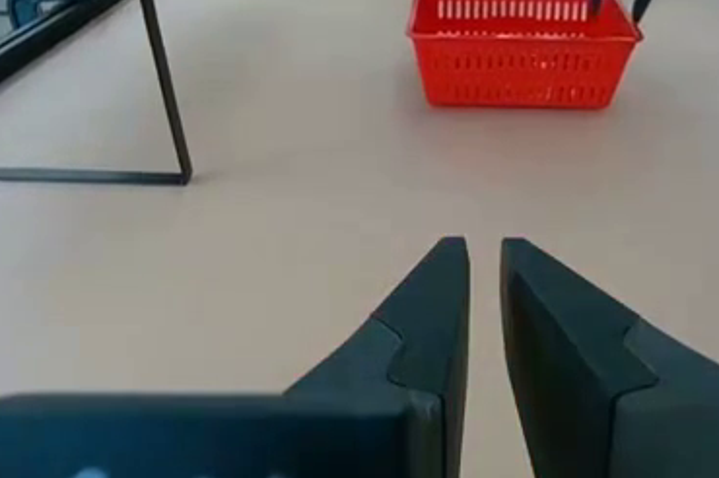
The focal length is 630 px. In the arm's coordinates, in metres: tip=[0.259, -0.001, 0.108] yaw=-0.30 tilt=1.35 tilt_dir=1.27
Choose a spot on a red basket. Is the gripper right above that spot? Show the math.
Red basket: pixel (510, 47)
Spot straight below the gripper: below the picture
Error right in the picture: about 0.045 m
Error up in the picture: about 0.324 m
Picture right, in the arm's axes = (cos(yaw), sin(yaw)) = (cos(-0.30), sin(-0.30)) = (0.955, -0.296)
Picture up, in the arm's axes = (-sin(yaw), cos(yaw)) = (0.296, 0.955)
Move = error right * picture right + error up * picture up = 0.045 * (0.955, -0.296) + 0.324 * (0.296, 0.955) = (0.139, 0.296) m
Target = tip + move = (0.259, -0.001) + (0.139, 0.296) = (0.398, 0.295) m
Length of the move = sqrt(0.139^2 + 0.296^2) = 0.327 m
Lined up (within 0.02 m)? 0.327 >= 0.02, so no
